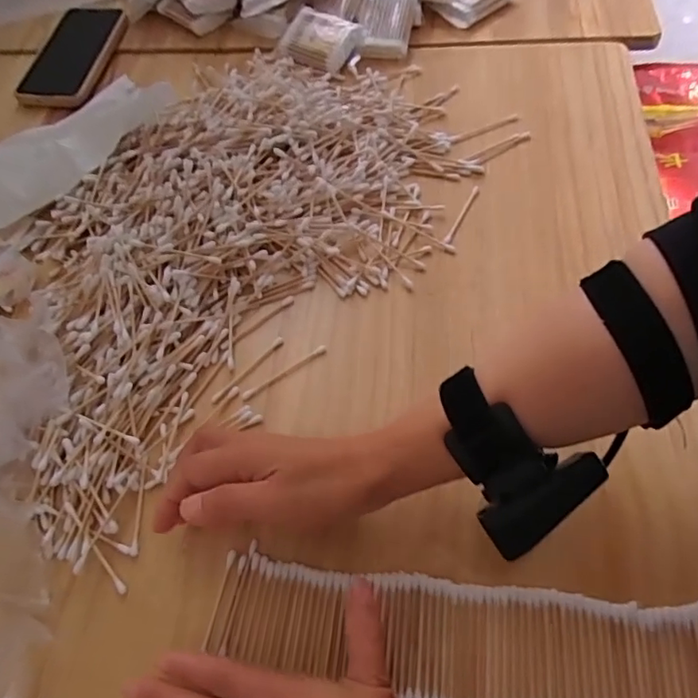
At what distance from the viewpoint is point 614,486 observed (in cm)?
34.5

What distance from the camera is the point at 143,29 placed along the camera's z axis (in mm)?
679

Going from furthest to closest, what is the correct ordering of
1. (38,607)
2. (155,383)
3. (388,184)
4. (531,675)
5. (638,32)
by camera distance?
(638,32) > (388,184) > (155,383) > (38,607) > (531,675)

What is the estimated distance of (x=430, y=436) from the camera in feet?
0.886

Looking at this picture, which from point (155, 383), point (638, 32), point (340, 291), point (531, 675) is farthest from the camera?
point (638, 32)

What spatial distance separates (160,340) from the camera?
1.308 ft

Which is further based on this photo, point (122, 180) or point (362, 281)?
point (122, 180)

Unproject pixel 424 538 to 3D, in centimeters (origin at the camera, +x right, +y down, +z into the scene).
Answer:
(4.7, 11.9, 32.6)

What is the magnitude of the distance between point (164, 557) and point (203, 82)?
509 millimetres

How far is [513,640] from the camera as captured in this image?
0.940 feet

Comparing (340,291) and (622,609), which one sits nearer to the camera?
(622,609)

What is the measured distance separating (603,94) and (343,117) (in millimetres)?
270

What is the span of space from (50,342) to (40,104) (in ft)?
1.135

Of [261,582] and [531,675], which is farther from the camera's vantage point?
[261,582]

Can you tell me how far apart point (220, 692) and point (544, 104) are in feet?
1.887

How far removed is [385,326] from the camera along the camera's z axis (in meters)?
0.414

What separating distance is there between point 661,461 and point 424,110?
38.9 centimetres

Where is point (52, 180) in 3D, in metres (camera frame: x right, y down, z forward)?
(-0.265, -0.147, 0.494)

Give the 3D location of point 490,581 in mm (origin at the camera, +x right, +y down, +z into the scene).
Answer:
(86, 143, 318)

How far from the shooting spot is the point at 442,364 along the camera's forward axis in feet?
1.262

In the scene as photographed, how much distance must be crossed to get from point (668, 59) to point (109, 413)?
168.3cm

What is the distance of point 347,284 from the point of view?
0.436 metres

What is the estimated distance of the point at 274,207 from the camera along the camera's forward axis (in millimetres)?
468
